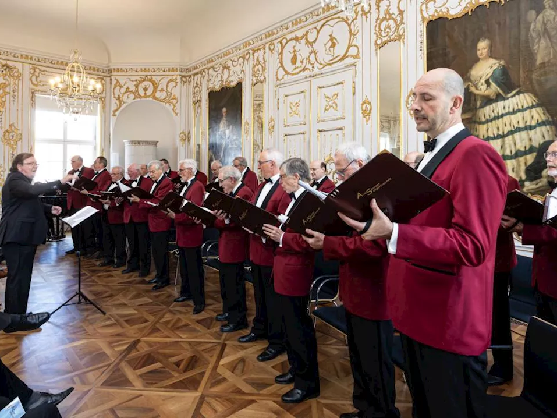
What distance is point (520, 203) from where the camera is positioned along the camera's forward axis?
2688mm

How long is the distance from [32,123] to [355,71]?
26.1ft

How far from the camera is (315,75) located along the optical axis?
7.01m

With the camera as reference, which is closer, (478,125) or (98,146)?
(478,125)

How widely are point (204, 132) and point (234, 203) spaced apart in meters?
7.45

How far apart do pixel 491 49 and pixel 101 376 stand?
516 cm

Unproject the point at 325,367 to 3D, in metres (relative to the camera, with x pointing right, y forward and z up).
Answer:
(0.38, 3.44, -1.31)

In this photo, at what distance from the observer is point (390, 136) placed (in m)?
5.80

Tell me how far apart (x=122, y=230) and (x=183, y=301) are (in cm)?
250

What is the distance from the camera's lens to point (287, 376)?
3.13 m

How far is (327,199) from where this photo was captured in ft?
4.63

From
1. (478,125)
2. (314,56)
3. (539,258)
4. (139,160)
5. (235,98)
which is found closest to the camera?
(539,258)

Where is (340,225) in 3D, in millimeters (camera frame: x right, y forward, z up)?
(310, 2089, -80)

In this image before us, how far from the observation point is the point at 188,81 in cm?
1073

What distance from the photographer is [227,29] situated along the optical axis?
29.5 feet

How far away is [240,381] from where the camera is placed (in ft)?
10.2

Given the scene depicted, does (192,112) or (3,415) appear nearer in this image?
(3,415)

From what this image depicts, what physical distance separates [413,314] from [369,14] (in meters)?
5.66

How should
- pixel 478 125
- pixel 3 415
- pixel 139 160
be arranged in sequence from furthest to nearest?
pixel 139 160 → pixel 478 125 → pixel 3 415

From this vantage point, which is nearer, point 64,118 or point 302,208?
point 302,208

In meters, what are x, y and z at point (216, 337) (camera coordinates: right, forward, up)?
(-0.62, 4.02, -1.26)

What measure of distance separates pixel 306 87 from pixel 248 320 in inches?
170

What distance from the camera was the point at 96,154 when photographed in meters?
10.8
